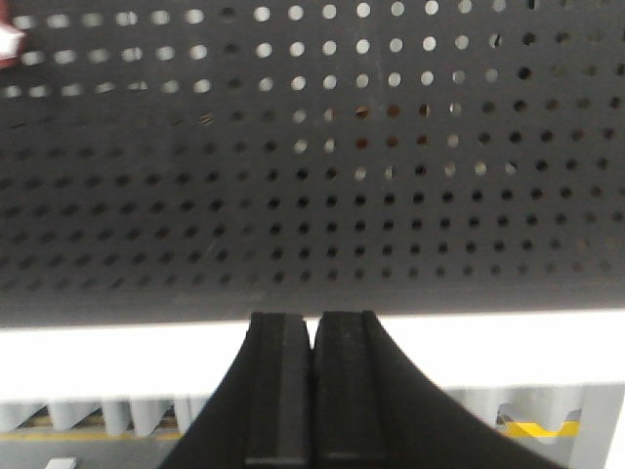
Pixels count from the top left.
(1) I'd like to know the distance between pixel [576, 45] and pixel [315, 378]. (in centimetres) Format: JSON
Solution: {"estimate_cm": 23.4}
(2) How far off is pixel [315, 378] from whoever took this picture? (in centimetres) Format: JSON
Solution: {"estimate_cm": 8.9}
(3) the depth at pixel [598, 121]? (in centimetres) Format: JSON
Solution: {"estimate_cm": 26.0}
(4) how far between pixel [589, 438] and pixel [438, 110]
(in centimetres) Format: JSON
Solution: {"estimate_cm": 67.6}
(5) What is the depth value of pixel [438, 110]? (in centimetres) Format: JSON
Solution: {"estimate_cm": 25.4}
